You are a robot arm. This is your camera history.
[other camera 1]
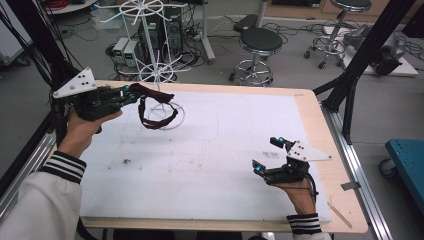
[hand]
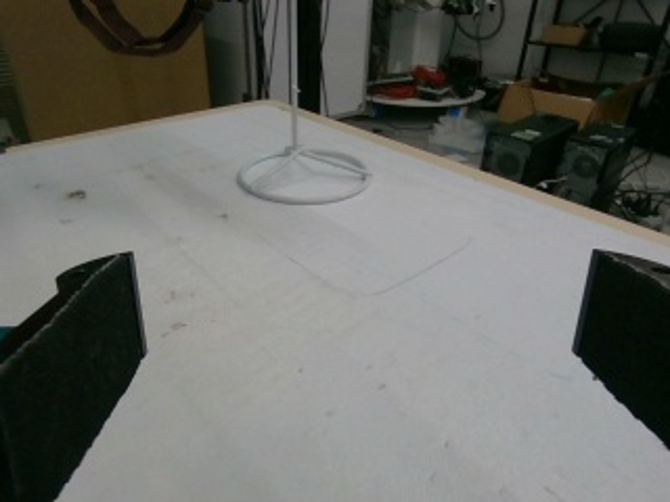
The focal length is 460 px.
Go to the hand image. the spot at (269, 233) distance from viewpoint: 0.38 m.
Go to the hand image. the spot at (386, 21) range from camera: 2.79 m.
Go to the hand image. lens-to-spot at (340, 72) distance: 2.38 m.
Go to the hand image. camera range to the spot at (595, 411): 0.23 m.
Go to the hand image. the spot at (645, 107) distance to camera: 2.40 m.
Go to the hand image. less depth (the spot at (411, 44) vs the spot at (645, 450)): The spot at (645, 450).
